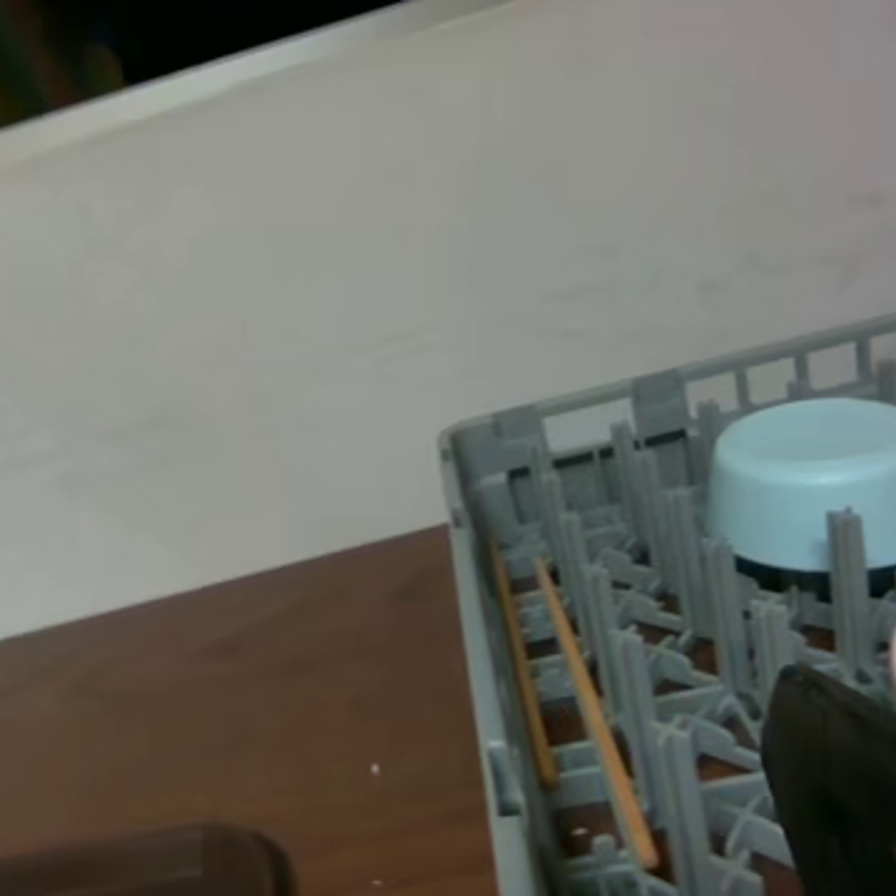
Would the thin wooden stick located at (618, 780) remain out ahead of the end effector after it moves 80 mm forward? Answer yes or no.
Yes.
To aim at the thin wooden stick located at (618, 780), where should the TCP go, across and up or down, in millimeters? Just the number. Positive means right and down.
107, 189
